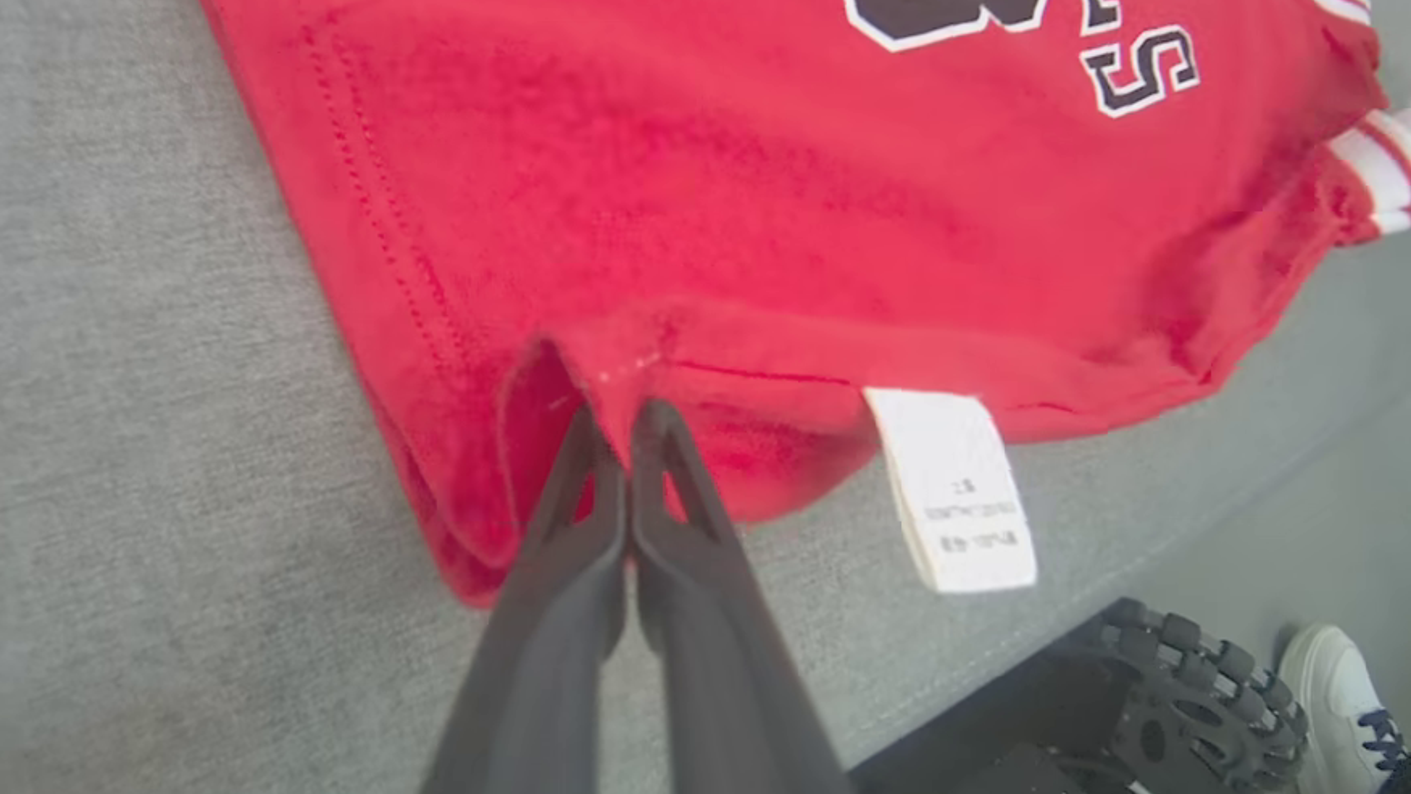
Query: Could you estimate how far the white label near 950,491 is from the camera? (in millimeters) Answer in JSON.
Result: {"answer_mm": 115}
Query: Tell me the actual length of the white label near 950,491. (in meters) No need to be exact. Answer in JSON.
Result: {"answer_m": 0.03}
